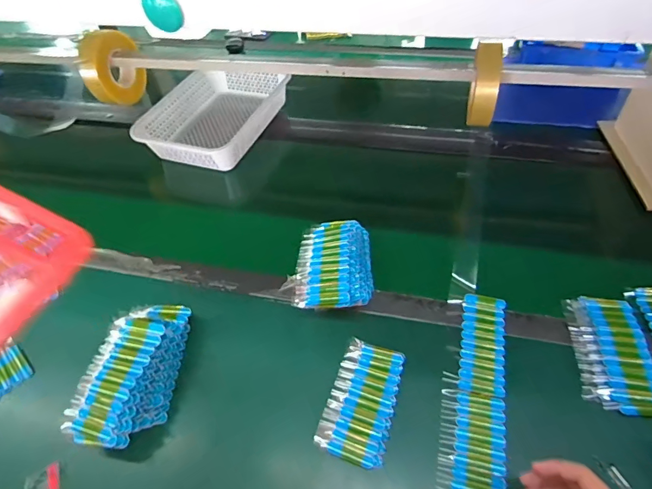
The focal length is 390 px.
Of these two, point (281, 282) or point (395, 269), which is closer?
point (281, 282)

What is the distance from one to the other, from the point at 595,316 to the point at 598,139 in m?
0.513

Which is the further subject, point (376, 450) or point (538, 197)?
point (538, 197)

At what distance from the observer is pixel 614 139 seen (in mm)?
888

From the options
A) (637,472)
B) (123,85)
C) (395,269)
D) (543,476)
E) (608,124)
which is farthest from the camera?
(123,85)

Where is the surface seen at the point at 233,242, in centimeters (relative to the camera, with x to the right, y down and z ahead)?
(-18.6, -0.4, 82.3)

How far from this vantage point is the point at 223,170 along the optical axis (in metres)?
0.917

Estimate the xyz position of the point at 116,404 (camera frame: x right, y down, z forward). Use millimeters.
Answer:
(-264, 203, 520)

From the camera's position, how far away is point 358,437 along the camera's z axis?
50.2cm

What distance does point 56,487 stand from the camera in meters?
0.527

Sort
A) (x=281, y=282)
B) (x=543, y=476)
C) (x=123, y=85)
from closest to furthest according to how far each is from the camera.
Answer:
(x=543, y=476) → (x=281, y=282) → (x=123, y=85)

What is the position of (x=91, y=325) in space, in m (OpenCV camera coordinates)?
(-0.382, 0.132, 0.677)

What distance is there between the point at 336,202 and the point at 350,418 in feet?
1.985

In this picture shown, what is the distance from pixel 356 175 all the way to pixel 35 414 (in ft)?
2.479

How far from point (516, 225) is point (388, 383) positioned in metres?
0.659

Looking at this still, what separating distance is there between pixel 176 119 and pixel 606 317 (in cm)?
100.8

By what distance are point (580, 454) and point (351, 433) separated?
1.418 feet

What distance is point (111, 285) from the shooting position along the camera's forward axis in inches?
27.60

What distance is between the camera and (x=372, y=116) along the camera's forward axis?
2101mm

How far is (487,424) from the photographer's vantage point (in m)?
0.501

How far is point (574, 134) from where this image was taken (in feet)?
2.968

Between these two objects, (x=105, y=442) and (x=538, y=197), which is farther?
(x=538, y=197)

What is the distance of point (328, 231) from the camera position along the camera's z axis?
0.675 m
